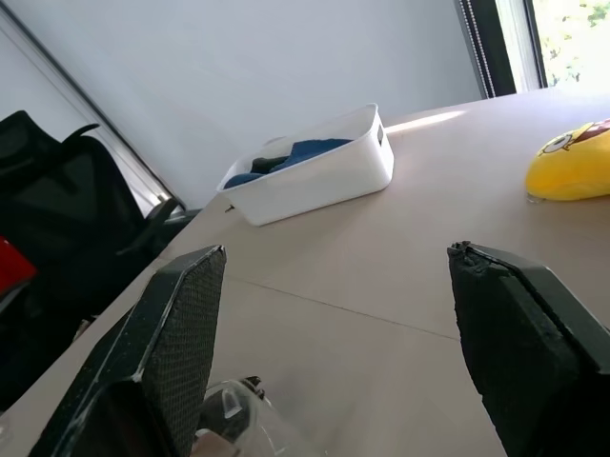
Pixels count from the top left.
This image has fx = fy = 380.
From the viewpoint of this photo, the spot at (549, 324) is 62 millimetres away.
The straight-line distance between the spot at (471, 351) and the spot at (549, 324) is 27 millimetres.
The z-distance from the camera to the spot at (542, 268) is 72 millimetres.
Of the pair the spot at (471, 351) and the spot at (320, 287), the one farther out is the spot at (320, 287).
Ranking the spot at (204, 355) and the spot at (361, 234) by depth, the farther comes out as the spot at (361, 234).
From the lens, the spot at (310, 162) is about 457 millimetres away.
